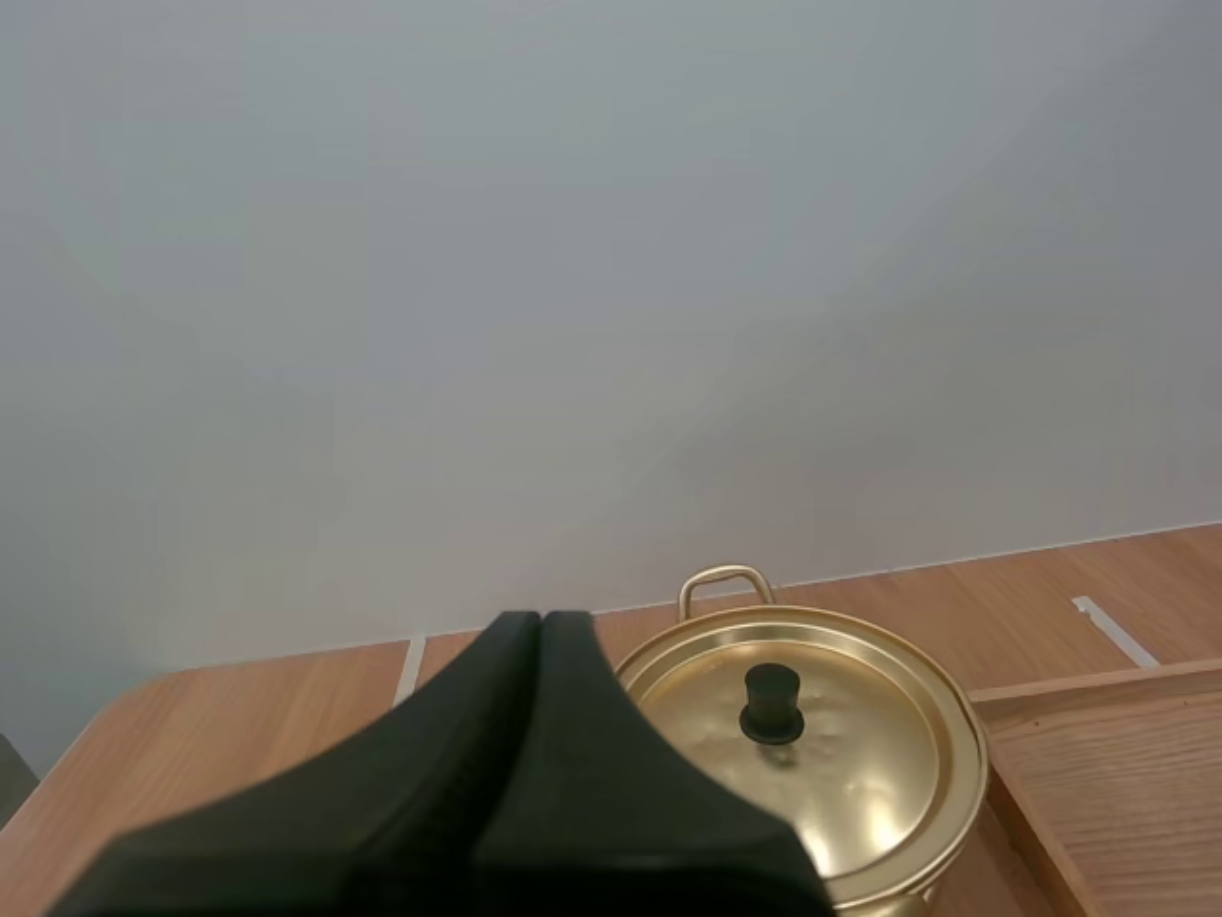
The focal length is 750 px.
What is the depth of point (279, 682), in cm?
50.7
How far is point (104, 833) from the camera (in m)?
0.41
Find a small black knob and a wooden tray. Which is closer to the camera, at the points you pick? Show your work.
Small black knob: at (770, 721), depth ≈ 30.9 cm
Wooden tray: at (1104, 791), depth ≈ 34.2 cm
Compare the depths: 30.9 < 34.2
Closer: small black knob
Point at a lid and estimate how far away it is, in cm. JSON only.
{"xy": [816, 715], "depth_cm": 32.0}
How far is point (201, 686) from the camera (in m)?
0.51
